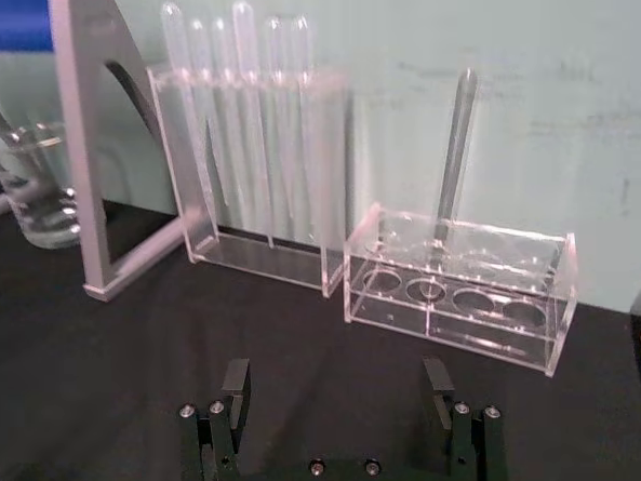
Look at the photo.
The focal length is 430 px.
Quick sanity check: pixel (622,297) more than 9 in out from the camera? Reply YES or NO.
YES

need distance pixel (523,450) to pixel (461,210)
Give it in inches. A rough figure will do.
around 7 in

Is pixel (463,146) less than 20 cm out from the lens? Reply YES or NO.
NO

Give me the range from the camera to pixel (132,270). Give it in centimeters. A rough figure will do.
around 40 cm

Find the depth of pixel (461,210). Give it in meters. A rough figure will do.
around 0.36 m

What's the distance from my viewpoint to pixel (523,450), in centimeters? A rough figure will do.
around 25 cm

